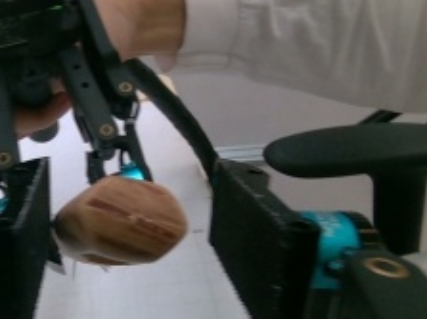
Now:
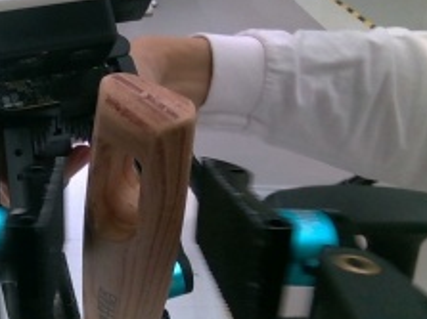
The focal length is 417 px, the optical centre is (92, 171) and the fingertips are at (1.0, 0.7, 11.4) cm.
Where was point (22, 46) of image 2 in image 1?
out of view
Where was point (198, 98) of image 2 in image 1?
[174, 42]
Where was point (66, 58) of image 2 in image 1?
out of view
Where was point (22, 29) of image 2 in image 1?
out of view
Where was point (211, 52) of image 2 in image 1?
out of view
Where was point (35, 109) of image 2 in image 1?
[7, 48]
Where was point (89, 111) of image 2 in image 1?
[56, 48]
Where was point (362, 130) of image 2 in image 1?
[345, 57]
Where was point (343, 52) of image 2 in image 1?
out of view
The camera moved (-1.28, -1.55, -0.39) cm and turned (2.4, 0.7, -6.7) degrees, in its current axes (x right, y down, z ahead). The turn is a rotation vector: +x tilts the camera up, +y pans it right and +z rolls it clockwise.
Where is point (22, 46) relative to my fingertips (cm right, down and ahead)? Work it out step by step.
Match in image 1: out of view, so can't triangulate
Estimated depth ≈ 18.0 cm
Right of the camera = (x − centre x) × depth ÷ focal length = (22 − 92) × 18.0 ÷ 417 = -3.0 cm
Down from the camera = (y − centre y) × depth ÷ focal length = (46 − 171) × 18.0 ÷ 417 = -5.4 cm
Offset = (right, down, depth) − fingertips = (-3.0, -5.4, 18.0) − (1.0, 0.7, 11.4) = (-4.0, -6.1, 6.6) cm
If I closed now, would that point be between the fingertips? no
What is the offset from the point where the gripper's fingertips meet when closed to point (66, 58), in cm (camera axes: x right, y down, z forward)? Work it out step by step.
Match in image 1: out of view, so can't triangulate
Estimated depth ≈ 18.9 cm
Right of the camera = (x − centre x) × depth ÷ focal length = (66 − 92) × 18.9 ÷ 417 = -1.2 cm
Down from the camera = (y − centre y) × depth ÷ focal length = (58 − 171) × 18.9 ÷ 417 = -5.1 cm
Offset = (right, down, depth) − fingertips = (-1.2, -5.1, 18.9) − (1.0, 0.7, 11.4) = (-2.2, -5.8, 7.5) cm
If I closed now, would that point be between the fingertips? no
